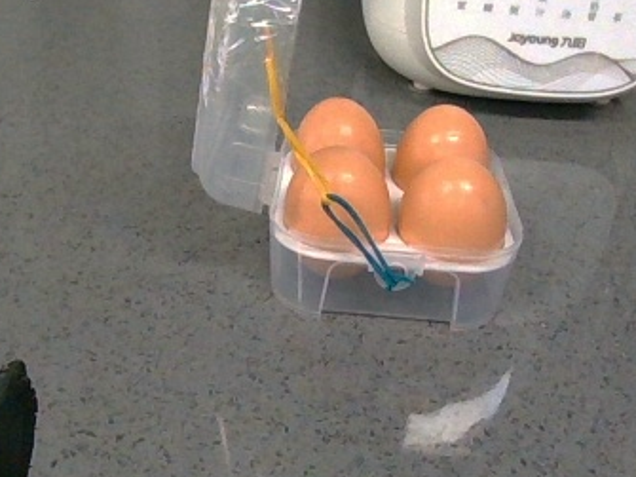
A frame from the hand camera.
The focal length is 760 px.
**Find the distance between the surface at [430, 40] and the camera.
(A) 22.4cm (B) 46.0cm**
B

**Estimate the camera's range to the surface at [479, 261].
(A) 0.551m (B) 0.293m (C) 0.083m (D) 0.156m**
B

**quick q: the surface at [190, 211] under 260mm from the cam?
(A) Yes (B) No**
B

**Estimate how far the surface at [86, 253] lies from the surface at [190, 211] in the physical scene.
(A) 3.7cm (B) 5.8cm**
B

